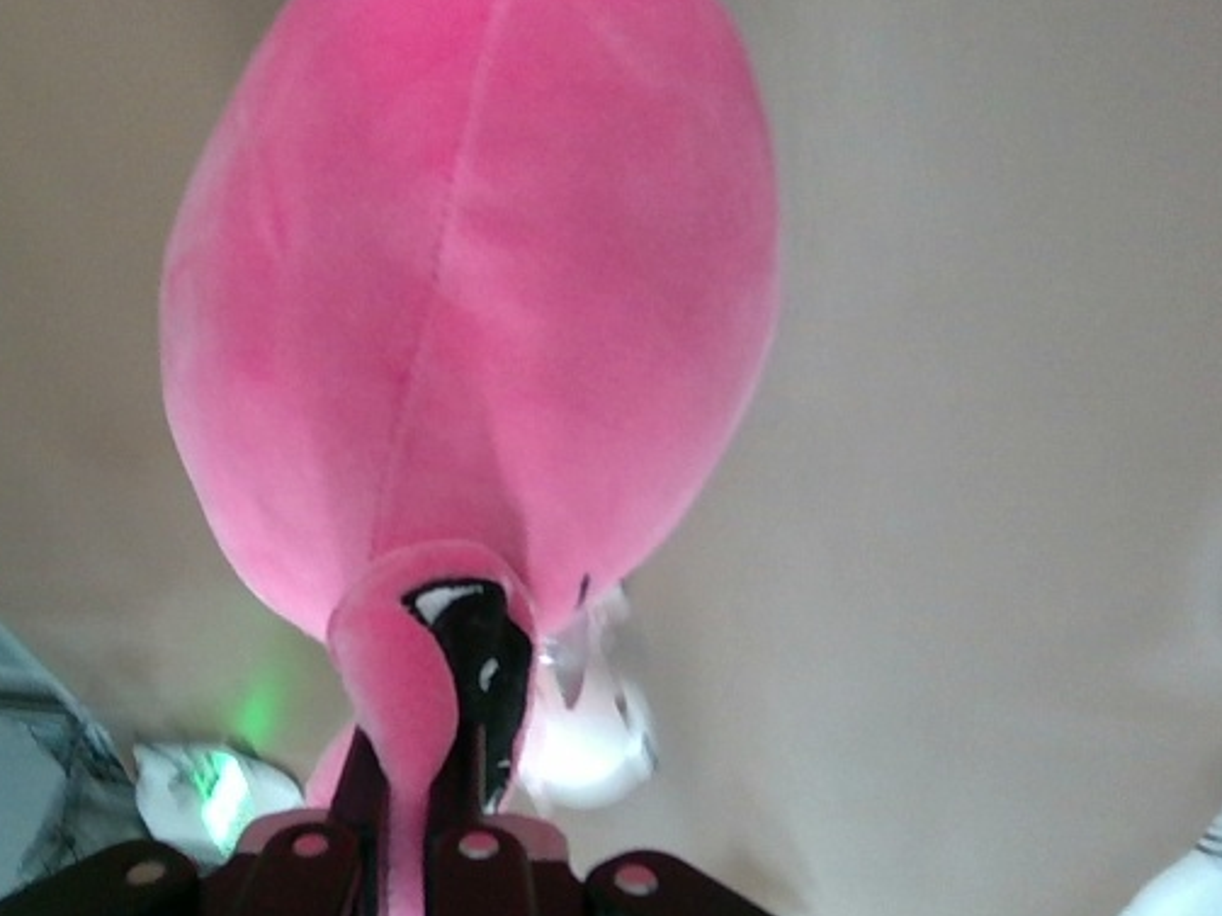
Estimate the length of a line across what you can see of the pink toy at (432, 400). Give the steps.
True span: about 13.3 cm
Endpoints: (170, 244), (663, 537)
Span in the image = sqrt((663 - 170)^2 + (537 - 244)^2) = 573 px
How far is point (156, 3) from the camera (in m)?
0.46
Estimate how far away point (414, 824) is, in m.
0.14
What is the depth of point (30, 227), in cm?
58.1
